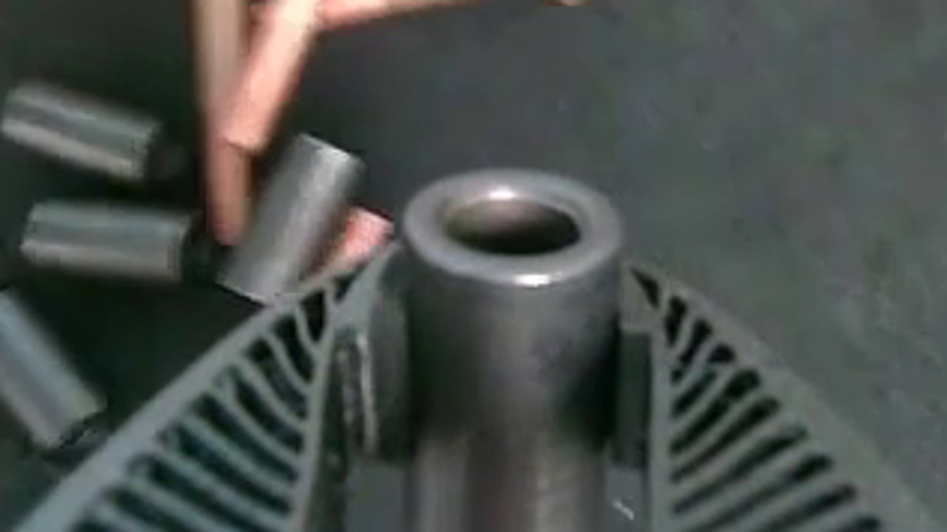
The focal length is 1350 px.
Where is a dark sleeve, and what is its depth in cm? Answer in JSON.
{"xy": [509, 399], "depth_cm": 12.5}
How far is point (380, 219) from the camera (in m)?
0.286
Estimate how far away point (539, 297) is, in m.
0.121
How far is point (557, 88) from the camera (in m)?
0.284
